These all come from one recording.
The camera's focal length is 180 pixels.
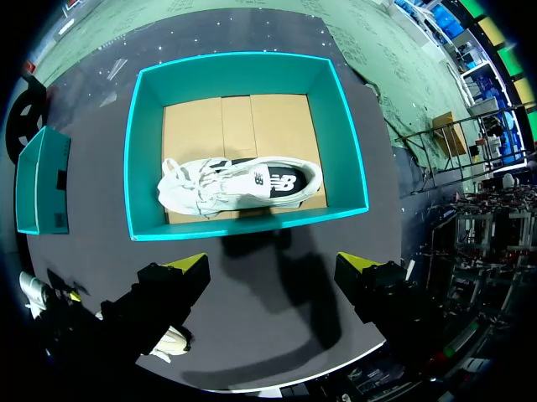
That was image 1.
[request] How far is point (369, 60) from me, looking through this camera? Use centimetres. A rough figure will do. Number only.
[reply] 148
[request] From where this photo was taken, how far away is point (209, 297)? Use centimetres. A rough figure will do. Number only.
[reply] 33
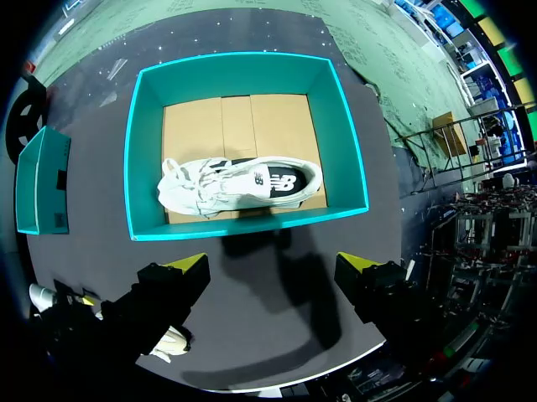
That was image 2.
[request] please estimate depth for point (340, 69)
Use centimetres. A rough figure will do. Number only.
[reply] 137
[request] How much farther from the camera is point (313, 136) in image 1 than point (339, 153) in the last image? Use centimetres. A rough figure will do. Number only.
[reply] 8
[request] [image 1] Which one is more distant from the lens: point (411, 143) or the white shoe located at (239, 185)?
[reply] point (411, 143)
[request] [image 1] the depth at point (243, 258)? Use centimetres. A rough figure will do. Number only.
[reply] 35
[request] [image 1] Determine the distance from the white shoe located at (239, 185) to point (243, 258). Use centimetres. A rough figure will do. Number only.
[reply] 17
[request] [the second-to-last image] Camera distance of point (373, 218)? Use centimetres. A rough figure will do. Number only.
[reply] 42
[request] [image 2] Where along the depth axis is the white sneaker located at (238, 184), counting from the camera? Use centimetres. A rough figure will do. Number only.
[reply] 26
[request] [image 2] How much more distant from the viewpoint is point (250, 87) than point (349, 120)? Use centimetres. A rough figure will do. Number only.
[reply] 8
